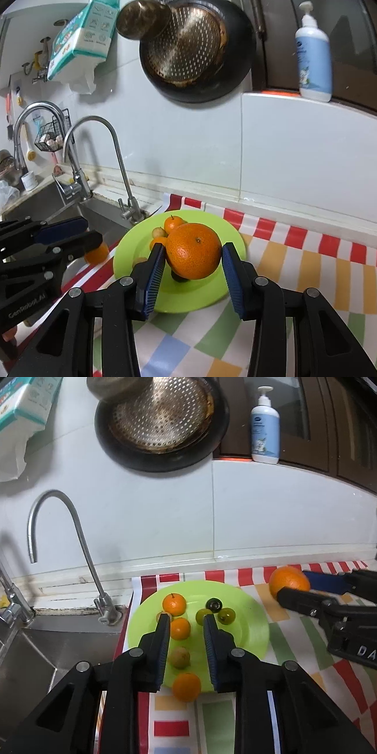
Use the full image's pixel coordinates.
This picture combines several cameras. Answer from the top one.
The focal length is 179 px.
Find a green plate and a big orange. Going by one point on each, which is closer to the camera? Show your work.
Green plate: pixel (205, 299), depth ~ 20.6 cm
Big orange: pixel (193, 251), depth ~ 10.6 cm
Depths: 10.6 < 20.6
Closer: big orange
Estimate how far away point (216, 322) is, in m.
0.190
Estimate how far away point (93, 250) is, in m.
0.145
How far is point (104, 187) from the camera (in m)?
0.560
